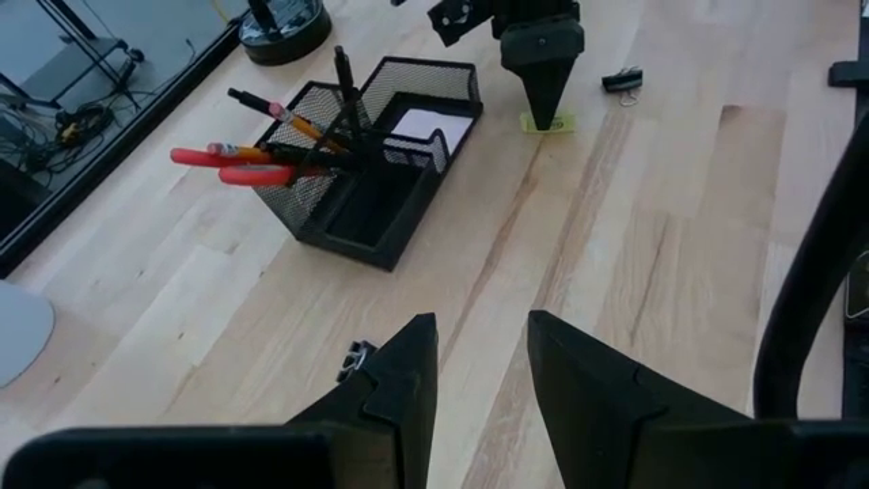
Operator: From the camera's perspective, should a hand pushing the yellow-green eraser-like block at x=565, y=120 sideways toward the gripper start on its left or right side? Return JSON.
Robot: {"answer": "right"}
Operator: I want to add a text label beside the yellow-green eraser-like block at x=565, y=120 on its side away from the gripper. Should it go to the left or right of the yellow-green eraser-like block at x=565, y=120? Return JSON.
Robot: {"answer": "right"}
